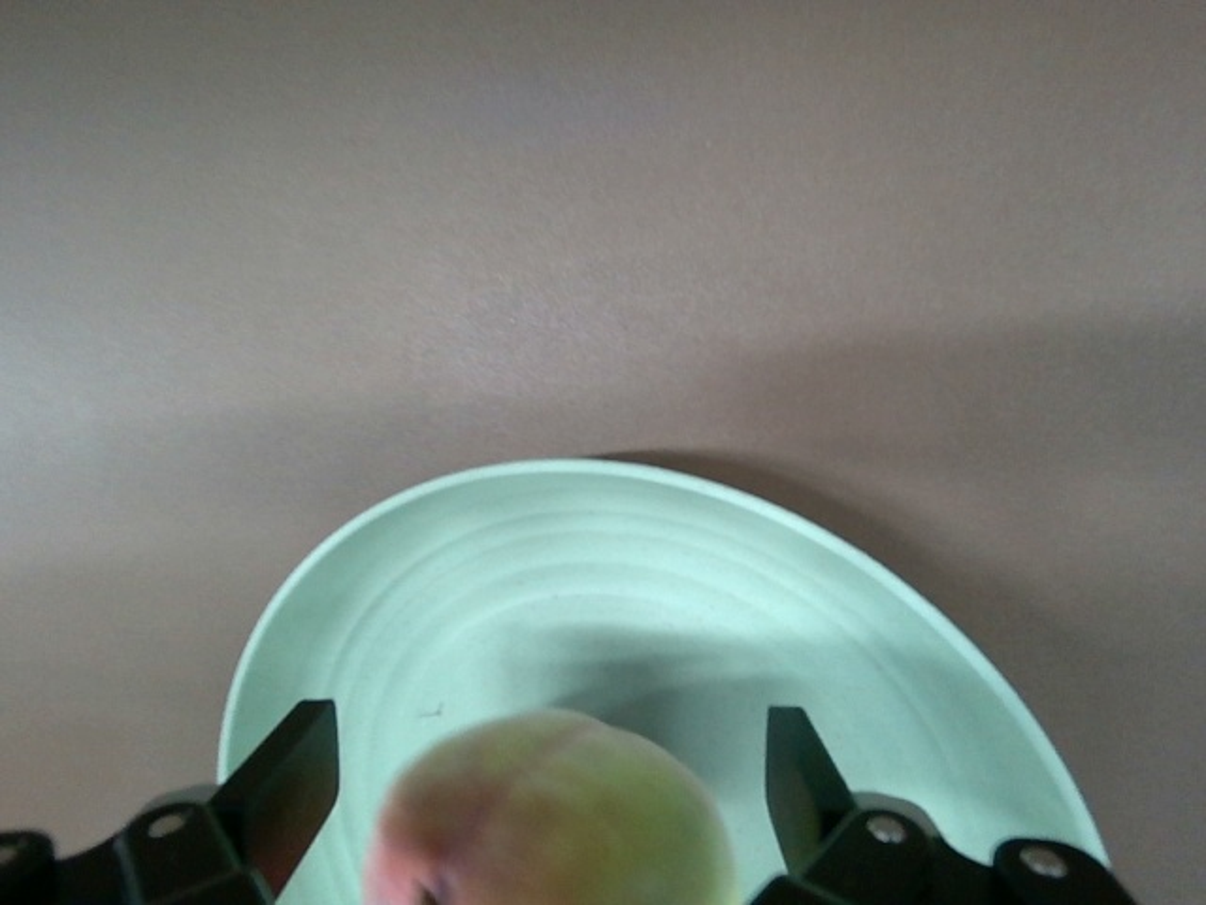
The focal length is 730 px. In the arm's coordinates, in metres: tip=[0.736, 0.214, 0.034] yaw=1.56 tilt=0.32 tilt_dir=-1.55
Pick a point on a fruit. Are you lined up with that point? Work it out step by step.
Fruit: pixel (547, 806)
Where the gripper would land: (559, 721)
Error right in the image ≈ 0.007 m
Error up in the image ≈ -0.003 m
Image right, in the arm's axes = (cos(yaw), sin(yaw)) = (cos(1.56), sin(1.56)) = (0.011, 1.000)
Image up, in the arm's axes = (-sin(yaw), cos(yaw)) = (-1.000, 0.011)
Move = error right · image right + error up · image up = 0.007 · (0.011, 1.000) + (-0.003) · (-1.000, 0.011) = (0.003, 0.007) m
New position = tip + move = (0.736, 0.214) + (0.003, 0.007) = (0.739, 0.221) m
Length of the move = √(0.003² + 0.007²) = 0.008 m
Lined up (within 0.02 m)? 0.008 < 0.02, so yes
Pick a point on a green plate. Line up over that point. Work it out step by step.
Green plate: pixel (660, 602)
Where the gripper would land: (559, 721)
Error right in the image ≈ 0.015 m
Error up in the image ≈ 0.018 m
Image right, in the arm's axes = (cos(yaw), sin(yaw)) = (cos(1.56), sin(1.56)) = (0.011, 1.000)
Image up, in the arm's axes = (-sin(yaw), cos(yaw)) = (-1.000, 0.011)
Move = error right · image right + error up · image up = 0.015 · (0.011, 1.000) + 0.018 · (-1.000, 0.011) = (-0.018, 0.015) m
New position = tip + move = (0.736, 0.214) + (-0.018, 0.015) = (0.718, 0.229) m
Length of the move = √((-0.018)² + 0.015²) = 0.023 m
Lined up to begin with (within 0.02 m)? 0.023 ≥ 0.02, so no
